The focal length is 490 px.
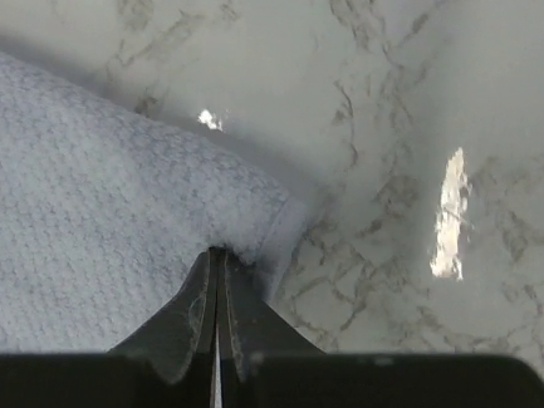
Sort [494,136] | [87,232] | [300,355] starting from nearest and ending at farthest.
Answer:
[300,355] → [494,136] → [87,232]

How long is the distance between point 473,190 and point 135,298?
4.14 inches

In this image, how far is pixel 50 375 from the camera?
0.032m

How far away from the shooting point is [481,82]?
132mm

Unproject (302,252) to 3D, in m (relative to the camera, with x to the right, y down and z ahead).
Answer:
(0.009, 0.015, 0.152)

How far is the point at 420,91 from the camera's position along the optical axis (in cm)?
13.6

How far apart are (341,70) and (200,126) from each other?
0.148 ft

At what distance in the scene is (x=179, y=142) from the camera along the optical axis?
0.464 ft

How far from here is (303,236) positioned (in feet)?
0.495

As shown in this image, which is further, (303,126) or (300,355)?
(303,126)

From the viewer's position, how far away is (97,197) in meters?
0.152

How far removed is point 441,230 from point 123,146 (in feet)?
0.312

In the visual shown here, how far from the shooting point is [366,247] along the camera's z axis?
5.80 inches

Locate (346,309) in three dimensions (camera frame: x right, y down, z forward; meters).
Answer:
(0.022, 0.032, 0.152)

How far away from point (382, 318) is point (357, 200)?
0.120 ft

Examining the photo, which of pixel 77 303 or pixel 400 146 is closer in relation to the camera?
pixel 400 146

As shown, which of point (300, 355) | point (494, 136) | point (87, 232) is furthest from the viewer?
point (87, 232)

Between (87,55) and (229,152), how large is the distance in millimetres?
60

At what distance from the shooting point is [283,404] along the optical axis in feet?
0.107

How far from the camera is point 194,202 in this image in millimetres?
142

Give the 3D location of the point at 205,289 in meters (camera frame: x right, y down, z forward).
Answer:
(-0.015, 0.020, 0.112)

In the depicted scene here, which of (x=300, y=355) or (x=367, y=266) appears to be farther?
(x=367, y=266)

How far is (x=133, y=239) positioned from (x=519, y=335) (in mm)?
115
